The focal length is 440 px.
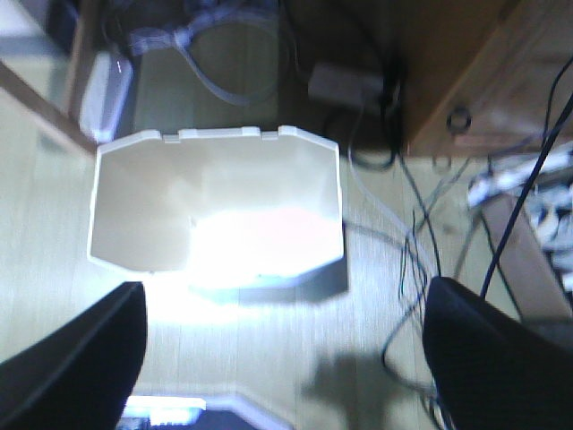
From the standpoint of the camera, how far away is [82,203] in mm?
1043

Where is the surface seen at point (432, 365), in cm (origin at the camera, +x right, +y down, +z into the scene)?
(3.8, 4.3, 11.7)

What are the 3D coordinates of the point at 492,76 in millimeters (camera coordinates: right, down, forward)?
(316, -193, 689)

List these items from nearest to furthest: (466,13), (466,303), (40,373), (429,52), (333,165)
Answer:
(40,373)
(466,303)
(333,165)
(466,13)
(429,52)

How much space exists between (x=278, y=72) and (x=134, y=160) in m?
0.629

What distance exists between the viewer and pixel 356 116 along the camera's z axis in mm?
1103

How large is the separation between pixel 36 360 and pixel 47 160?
1.131m

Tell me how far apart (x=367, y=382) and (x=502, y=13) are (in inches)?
28.50

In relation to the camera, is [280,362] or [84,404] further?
[280,362]

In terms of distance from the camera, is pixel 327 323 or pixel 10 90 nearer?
pixel 10 90

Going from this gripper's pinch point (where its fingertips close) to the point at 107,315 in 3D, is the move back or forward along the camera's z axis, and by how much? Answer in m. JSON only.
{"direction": "back", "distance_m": 0.025}

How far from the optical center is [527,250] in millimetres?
898

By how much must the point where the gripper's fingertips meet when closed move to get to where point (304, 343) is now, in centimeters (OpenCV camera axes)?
(3.6, 27.5, 83.2)

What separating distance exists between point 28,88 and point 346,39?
73.4 centimetres

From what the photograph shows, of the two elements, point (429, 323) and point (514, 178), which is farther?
point (514, 178)

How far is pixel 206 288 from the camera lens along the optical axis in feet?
3.192

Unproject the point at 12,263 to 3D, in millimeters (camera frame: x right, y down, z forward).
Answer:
(-621, 141, 1007)

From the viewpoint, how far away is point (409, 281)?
3.268ft

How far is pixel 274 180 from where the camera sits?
2.378 ft

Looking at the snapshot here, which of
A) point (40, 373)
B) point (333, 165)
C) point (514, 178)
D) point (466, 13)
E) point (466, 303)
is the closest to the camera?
point (40, 373)

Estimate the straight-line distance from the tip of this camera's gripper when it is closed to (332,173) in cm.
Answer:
45.6

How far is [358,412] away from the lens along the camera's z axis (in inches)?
36.09

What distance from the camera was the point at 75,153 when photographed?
1.076 metres

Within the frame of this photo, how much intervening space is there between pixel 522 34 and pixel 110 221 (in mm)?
588

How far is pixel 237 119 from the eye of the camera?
1108 mm

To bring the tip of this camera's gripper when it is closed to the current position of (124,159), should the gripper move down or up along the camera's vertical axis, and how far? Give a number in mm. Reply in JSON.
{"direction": "up", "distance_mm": 85}

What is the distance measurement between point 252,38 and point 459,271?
0.773 m
